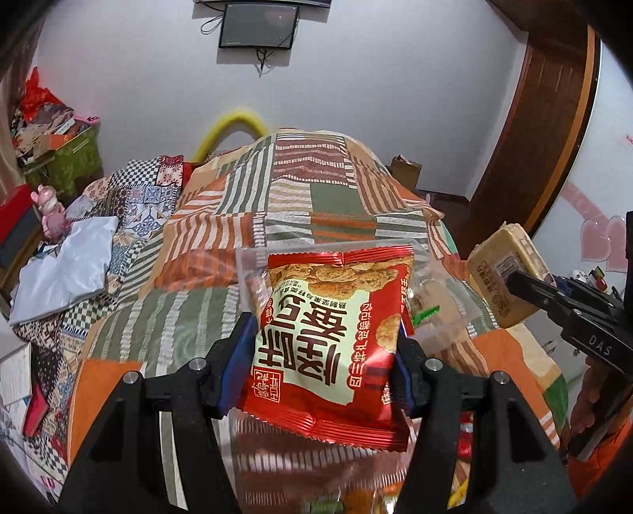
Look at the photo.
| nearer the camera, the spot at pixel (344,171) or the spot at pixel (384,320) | the spot at pixel (384,320) |
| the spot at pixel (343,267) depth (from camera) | 127 mm |
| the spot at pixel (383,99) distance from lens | 1333 mm |
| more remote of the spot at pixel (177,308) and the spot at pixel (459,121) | the spot at pixel (459,121) |
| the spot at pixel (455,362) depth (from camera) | 262 mm |
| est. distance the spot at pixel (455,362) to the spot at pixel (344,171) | 477 mm |
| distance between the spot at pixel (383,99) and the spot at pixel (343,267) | 1649 mm |
